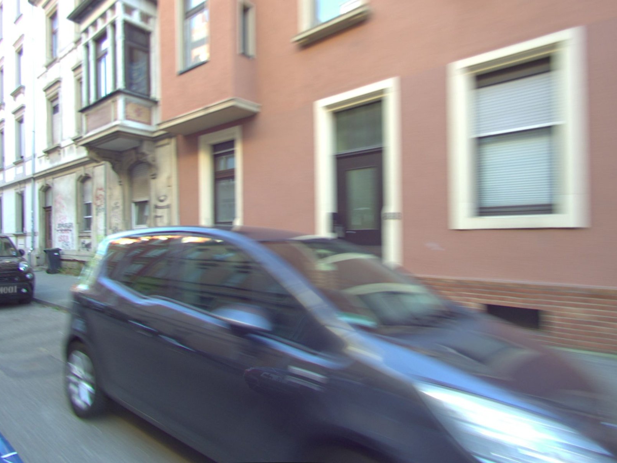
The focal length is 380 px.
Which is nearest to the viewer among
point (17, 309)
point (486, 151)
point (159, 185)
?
point (486, 151)

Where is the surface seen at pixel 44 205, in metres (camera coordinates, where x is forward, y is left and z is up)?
(15.65, 11.25, 1.07)

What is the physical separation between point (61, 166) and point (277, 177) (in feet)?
34.9

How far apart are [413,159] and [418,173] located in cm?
23

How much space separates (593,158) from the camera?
15.0 ft

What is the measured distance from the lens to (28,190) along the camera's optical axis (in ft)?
54.2

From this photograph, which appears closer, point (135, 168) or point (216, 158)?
point (216, 158)

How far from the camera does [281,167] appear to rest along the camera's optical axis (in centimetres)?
734

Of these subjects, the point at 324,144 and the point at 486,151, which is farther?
the point at 324,144

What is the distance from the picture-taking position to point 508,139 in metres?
5.40

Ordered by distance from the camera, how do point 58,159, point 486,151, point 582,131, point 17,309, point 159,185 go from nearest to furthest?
point 582,131
point 486,151
point 17,309
point 159,185
point 58,159

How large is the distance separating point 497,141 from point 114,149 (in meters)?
9.67

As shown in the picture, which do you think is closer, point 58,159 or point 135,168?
point 135,168

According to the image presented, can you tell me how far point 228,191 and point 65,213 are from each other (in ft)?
29.4

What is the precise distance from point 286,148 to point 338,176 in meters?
1.21

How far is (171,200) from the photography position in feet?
31.0

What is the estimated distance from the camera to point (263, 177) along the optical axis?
761 cm

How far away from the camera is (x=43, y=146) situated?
15.3 metres

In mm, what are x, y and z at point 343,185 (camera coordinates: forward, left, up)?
(6754, -600, 776)

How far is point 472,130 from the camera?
5.38 metres

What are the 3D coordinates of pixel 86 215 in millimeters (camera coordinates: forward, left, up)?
(13423, 8016, 560)

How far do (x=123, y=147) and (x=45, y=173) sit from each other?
6.74 metres

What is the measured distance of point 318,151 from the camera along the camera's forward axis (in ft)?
22.5
